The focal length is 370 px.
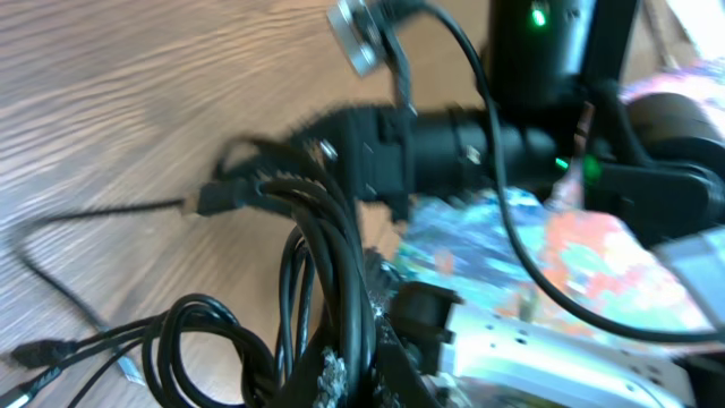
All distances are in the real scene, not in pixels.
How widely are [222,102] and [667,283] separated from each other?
1.045 m

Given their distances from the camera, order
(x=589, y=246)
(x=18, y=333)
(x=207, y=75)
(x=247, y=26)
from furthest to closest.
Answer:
(x=589, y=246)
(x=247, y=26)
(x=207, y=75)
(x=18, y=333)

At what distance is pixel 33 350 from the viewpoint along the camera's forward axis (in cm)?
26.2

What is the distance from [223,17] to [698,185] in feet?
1.709

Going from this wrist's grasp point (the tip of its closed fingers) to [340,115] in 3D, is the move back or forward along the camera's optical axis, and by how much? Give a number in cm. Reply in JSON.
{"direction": "forward", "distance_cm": 7.5}

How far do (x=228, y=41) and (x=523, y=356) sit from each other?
49.8 cm

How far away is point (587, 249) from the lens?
90.9 cm

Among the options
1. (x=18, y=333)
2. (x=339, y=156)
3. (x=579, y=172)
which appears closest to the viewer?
(x=339, y=156)

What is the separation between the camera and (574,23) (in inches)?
7.11

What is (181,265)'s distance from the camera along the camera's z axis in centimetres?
35.7

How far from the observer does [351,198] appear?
17.8 cm

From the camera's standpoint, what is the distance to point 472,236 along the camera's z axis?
1.026 m

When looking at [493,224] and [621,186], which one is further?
[493,224]

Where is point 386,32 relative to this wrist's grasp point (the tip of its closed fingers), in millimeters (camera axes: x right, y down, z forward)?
(14, -130, 110)

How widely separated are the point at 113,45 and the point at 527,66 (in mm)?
386

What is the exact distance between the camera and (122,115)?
1.159ft

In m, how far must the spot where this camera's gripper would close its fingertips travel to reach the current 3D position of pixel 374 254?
0.463

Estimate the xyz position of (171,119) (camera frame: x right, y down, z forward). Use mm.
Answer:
(-204, -91, 389)

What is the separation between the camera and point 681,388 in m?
0.298

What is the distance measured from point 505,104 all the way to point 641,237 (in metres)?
0.108

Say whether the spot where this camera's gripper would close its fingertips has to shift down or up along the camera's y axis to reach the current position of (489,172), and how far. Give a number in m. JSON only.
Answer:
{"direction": "up", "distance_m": 0.053}

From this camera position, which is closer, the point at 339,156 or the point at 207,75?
the point at 339,156

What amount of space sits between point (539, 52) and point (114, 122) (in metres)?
0.362

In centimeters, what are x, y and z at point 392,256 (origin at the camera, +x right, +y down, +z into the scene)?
(4.9, 8.8, 62.4)

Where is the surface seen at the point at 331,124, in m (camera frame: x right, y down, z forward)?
(-0.015, -0.038, 0.172)

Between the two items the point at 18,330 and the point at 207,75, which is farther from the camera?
the point at 207,75

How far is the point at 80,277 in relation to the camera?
0.294 m
